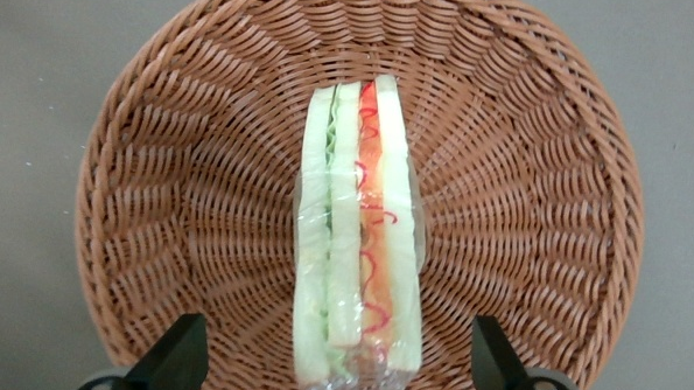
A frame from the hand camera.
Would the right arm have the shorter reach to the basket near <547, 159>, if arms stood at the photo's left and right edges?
Yes

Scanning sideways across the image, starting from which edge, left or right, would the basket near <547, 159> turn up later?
Left

